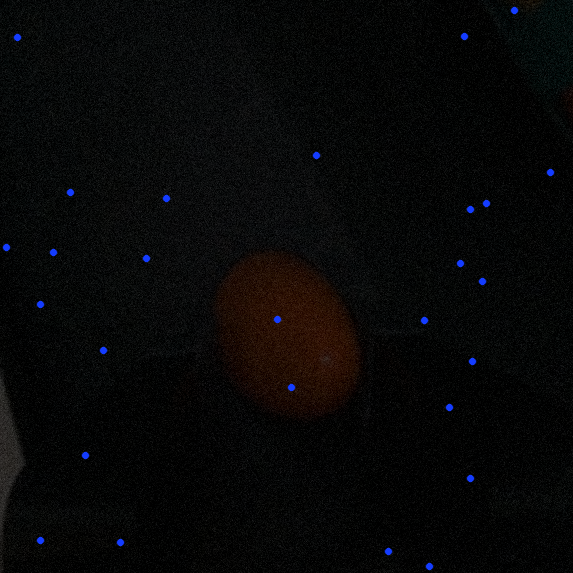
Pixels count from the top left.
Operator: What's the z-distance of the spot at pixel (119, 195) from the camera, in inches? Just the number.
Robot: 5.5
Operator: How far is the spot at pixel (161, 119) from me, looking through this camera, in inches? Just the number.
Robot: 5.6
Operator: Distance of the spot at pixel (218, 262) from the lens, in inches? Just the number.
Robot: 5.5
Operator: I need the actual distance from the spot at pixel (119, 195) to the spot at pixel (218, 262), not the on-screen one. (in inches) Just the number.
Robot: 1.2
